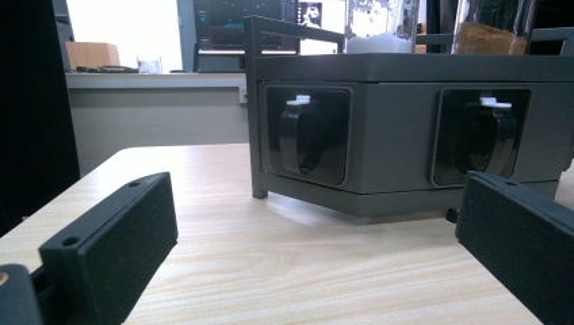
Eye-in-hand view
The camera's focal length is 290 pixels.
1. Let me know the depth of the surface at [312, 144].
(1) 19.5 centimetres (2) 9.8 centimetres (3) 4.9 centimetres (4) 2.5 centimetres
(1) 19.5 centimetres
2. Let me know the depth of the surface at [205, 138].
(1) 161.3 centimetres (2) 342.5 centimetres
(1) 161.3 centimetres
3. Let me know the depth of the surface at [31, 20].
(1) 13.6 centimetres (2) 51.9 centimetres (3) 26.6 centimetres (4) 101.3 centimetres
(4) 101.3 centimetres
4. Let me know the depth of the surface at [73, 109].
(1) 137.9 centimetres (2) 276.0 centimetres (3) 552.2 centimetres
(1) 137.9 centimetres
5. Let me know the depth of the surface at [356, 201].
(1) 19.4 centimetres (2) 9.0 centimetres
(1) 19.4 centimetres
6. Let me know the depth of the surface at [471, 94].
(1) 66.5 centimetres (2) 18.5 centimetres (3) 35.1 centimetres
(2) 18.5 centimetres
